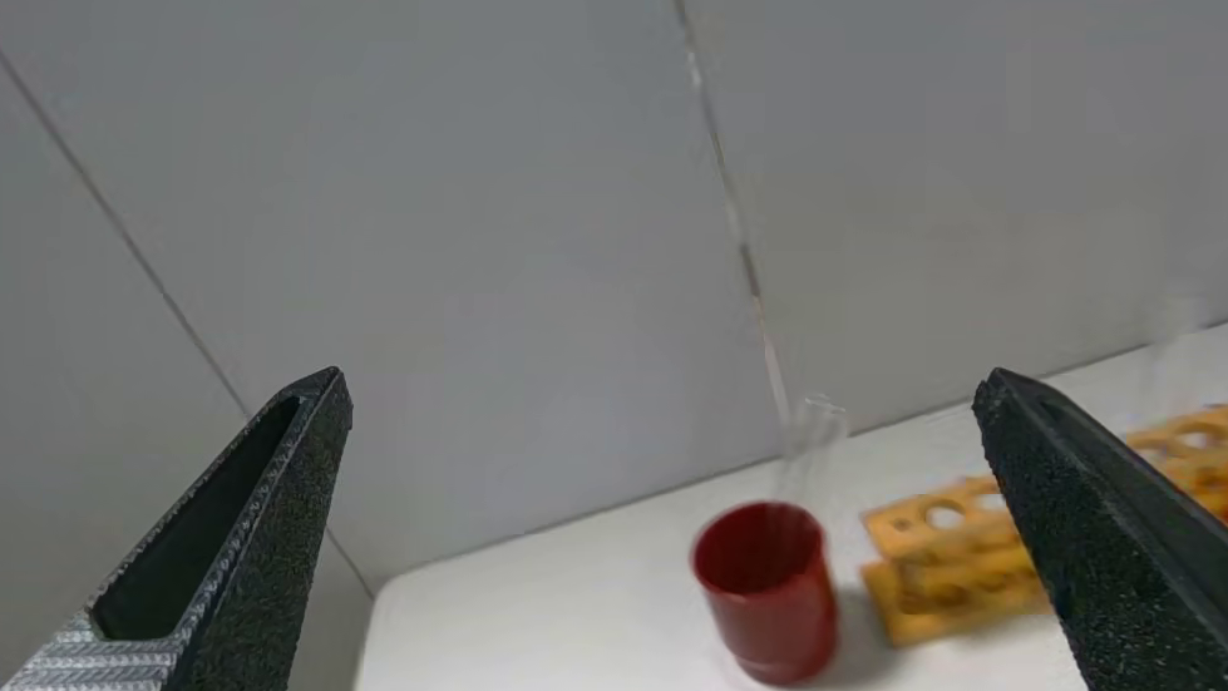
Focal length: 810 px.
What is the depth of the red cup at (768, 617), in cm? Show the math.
Actual span ≈ 11.2 cm
Opposite edges: (750, 505), (780, 684)
Span in the image = sqrt((780 - 750)^2 + (684 - 505)^2) = 181 px
Distance from the camera = focal length * actual span / span in the image = 810 * 11.2 / 181 = 50.1 cm
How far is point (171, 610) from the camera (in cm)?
8.1
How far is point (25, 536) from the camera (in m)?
0.69
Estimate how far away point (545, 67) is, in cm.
51.3
